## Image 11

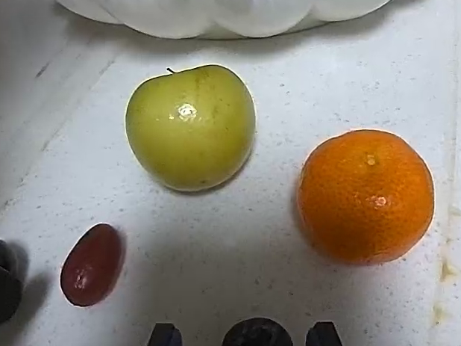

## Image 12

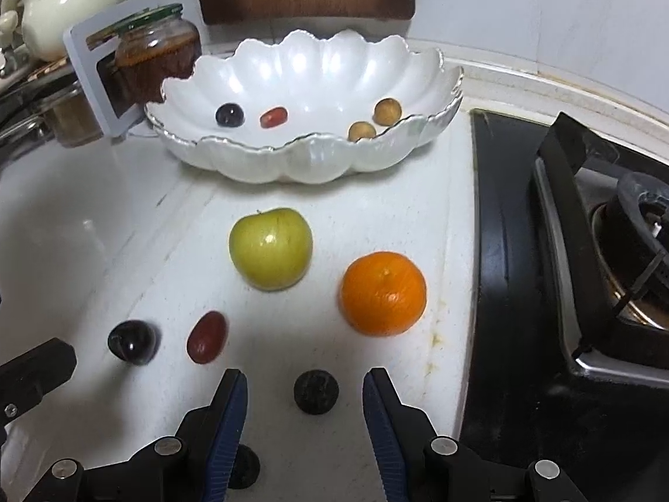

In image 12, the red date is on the left.
